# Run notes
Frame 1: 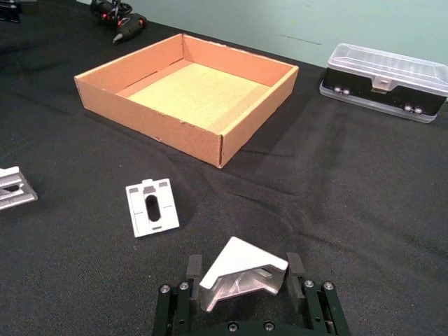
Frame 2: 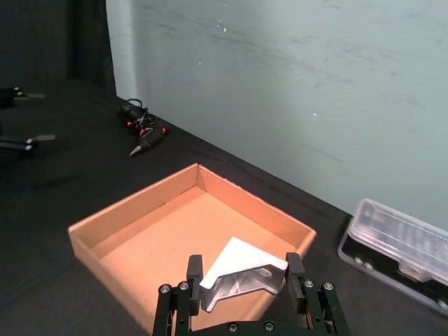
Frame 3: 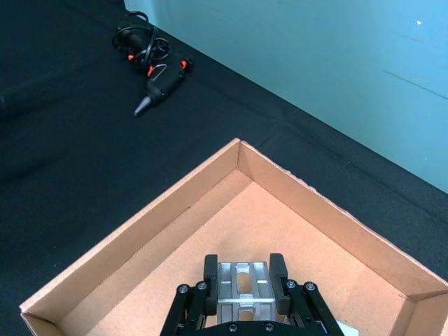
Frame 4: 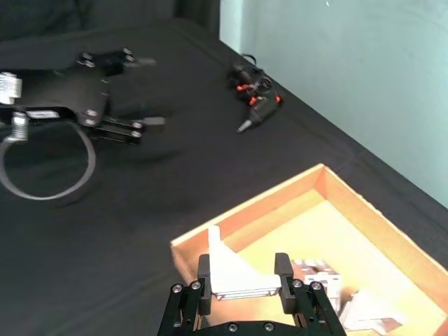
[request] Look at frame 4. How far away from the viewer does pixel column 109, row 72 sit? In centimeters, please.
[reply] 29.4
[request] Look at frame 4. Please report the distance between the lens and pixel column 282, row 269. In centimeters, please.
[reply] 14.8
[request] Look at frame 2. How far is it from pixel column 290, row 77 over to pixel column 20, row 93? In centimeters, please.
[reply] 57.1
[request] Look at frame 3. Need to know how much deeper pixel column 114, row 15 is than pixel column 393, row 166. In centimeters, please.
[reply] 16.8
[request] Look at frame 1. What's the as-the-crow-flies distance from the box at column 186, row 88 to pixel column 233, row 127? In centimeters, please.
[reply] 16.5
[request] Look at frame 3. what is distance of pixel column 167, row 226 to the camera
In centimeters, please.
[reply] 24.1
